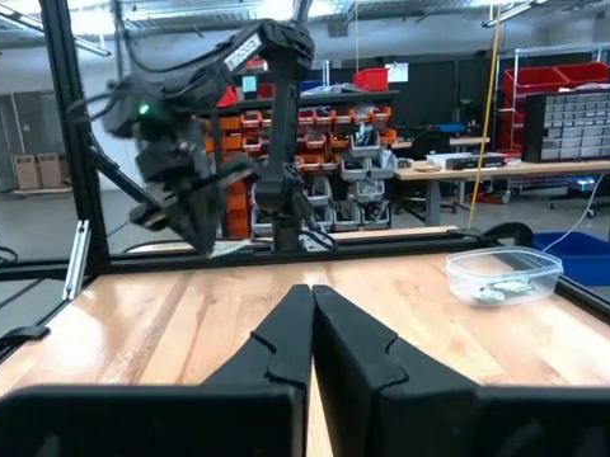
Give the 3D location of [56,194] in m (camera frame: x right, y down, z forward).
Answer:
(-3.015, -0.409, 4.719)

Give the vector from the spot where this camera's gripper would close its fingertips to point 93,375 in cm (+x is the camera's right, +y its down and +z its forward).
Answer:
(-23.2, 14.1, 31.7)

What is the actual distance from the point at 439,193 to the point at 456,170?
272 mm

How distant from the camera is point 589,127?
7.768ft

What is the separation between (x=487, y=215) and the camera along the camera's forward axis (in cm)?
382.2

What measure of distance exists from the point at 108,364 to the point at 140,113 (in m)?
0.298

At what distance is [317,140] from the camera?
227.3 cm

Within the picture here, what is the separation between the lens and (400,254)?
776 millimetres

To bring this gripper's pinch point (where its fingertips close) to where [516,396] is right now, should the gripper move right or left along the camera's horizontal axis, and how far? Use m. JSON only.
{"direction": "right", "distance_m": 0.017}

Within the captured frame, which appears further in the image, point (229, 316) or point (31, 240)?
point (31, 240)

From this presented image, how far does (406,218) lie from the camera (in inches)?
135.43

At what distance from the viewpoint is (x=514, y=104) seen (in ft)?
12.075

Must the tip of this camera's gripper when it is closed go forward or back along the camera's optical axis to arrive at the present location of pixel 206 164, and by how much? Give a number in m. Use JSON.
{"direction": "forward", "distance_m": 0.399}

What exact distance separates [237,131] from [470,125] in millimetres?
2496

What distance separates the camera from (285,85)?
727 mm

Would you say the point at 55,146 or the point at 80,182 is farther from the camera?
the point at 55,146

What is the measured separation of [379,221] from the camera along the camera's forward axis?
2376 millimetres

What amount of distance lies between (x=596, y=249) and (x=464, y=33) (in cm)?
312.3

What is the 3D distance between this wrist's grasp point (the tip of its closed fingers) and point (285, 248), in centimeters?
66.1

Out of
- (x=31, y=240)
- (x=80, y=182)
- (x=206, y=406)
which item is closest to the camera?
(x=206, y=406)

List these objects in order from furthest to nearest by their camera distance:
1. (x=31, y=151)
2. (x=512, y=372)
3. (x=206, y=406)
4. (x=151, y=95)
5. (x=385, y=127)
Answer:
1. (x=31, y=151)
2. (x=385, y=127)
3. (x=151, y=95)
4. (x=512, y=372)
5. (x=206, y=406)

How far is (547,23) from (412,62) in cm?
165.9

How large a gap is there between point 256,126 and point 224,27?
9.147 ft

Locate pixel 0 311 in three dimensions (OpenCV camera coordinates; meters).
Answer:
(-2.136, 0.585, 2.682)

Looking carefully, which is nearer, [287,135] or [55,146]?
[287,135]

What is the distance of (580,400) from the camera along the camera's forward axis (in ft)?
0.117

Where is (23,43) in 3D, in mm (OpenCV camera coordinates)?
(-3283, -2161, 4491)
